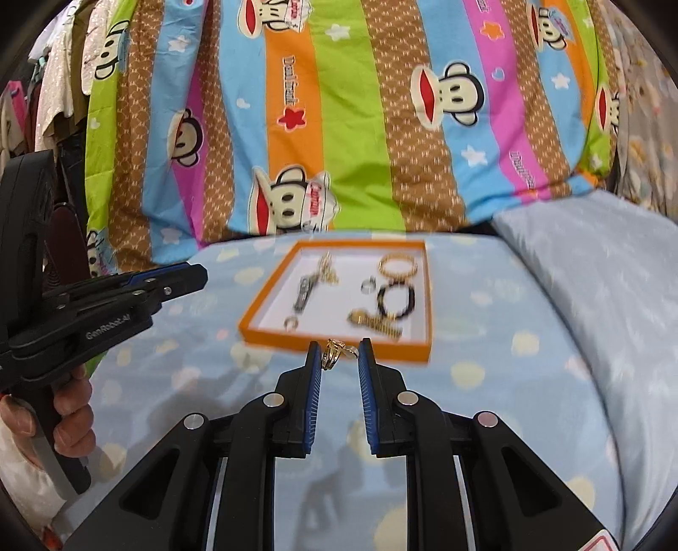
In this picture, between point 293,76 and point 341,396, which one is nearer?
point 341,396

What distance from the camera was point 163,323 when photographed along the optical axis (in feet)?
1.122

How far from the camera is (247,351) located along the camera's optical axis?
282mm

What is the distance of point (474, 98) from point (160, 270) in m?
0.711

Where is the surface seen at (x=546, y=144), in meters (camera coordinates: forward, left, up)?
(0.460, -0.547, 0.374)

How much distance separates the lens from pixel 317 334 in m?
0.294

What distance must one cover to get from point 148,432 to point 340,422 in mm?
214

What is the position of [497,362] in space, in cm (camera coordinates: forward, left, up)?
(22.5, -16.0, -7.9)

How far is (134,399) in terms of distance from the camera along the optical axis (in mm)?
228

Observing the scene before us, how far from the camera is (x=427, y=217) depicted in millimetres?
512

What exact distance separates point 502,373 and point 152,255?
0.786 meters

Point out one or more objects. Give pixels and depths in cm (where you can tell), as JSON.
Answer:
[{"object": "small gold ornament", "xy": [336, 351]}, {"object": "silver watch", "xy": [306, 295], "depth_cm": 35.0}]

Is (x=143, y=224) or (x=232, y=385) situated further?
(x=143, y=224)

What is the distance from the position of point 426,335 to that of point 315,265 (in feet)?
0.713

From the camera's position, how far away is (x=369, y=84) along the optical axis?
1.637 feet

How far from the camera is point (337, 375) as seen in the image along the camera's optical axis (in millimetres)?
246

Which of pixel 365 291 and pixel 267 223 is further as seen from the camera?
pixel 267 223

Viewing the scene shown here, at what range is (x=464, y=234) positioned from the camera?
48.8cm
